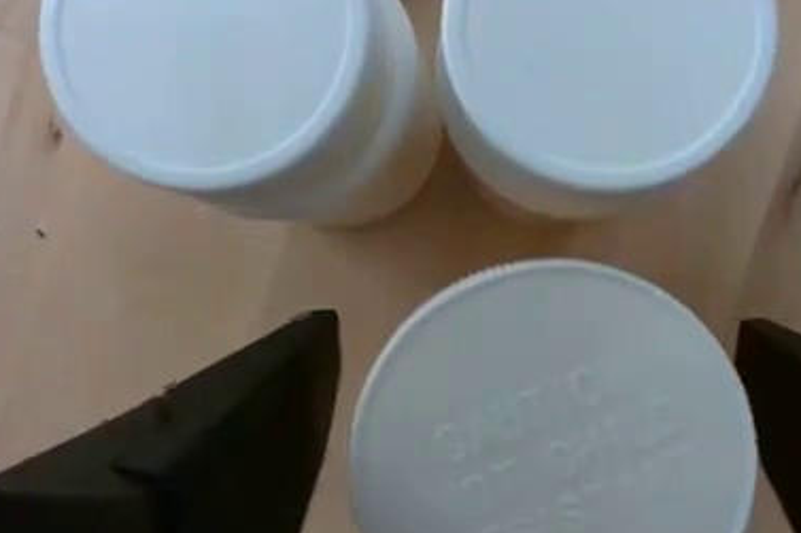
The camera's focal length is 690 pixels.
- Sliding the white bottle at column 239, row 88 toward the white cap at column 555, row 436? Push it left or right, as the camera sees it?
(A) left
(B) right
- B
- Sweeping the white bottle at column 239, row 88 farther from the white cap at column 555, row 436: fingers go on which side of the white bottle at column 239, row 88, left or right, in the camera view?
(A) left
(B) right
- B
